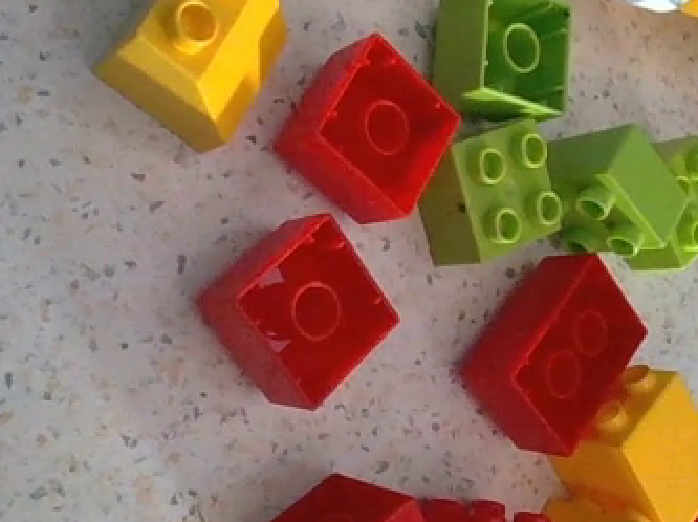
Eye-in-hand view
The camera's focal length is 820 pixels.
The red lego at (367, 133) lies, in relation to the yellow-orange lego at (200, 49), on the right side of it in the image.
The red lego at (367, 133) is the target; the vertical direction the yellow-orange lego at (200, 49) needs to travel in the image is down.
